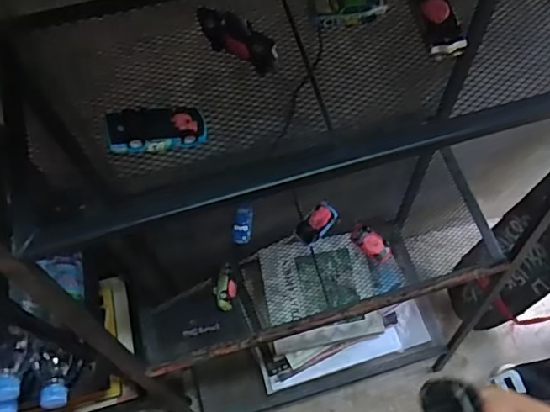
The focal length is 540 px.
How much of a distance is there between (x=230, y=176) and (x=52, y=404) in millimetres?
375

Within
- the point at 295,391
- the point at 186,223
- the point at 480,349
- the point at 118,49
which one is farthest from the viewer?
the point at 480,349

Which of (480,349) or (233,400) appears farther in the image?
(480,349)

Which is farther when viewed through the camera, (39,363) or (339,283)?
(339,283)

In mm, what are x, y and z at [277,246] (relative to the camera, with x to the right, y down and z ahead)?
(7, 87, 1148)

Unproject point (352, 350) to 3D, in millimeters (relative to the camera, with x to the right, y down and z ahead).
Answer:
(167, 309, 1140)

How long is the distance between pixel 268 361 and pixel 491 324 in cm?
59.0

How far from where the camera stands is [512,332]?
4.361 feet

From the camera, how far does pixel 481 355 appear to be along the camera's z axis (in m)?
1.32

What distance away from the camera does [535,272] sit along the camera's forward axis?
121.8 cm

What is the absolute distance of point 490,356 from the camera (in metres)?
1.32

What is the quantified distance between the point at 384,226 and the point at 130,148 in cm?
90.5

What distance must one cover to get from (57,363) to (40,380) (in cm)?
2.8

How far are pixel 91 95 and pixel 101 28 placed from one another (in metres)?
0.08

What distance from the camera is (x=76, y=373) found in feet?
2.53

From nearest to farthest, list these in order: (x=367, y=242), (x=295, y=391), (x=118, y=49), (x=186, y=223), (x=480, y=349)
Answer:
(x=118, y=49), (x=367, y=242), (x=186, y=223), (x=295, y=391), (x=480, y=349)

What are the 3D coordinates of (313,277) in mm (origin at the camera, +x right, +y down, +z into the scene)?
(81, 151, 1121)

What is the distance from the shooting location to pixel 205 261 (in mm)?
1108

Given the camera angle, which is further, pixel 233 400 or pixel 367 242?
pixel 233 400

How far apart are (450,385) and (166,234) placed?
2.782ft

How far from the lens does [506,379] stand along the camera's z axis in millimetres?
792

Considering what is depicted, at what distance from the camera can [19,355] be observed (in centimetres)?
70.2

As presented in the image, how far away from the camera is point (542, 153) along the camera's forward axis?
1.15 m
